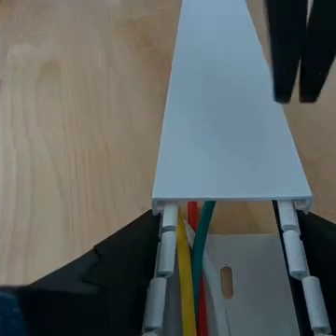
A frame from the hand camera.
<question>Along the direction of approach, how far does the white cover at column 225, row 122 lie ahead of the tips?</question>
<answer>0.024 meters.</answer>
